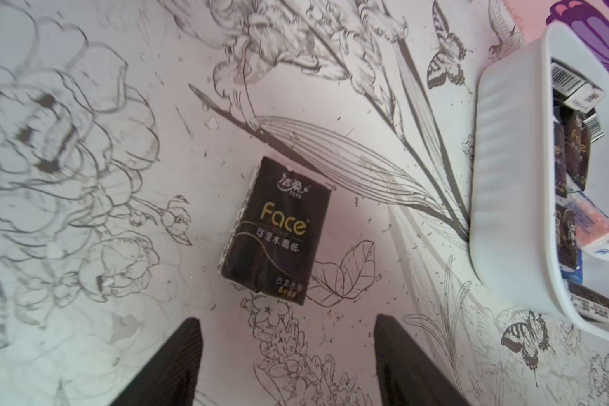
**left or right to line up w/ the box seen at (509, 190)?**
That's right.

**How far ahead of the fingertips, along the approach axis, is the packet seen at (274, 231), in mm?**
The packet seen at (274, 231) is 54 mm ahead.

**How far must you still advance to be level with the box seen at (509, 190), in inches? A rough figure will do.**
5 in ahead.

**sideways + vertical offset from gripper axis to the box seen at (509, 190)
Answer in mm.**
You'd move 174 mm right and 20 mm down.

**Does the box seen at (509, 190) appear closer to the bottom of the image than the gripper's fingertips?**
No.

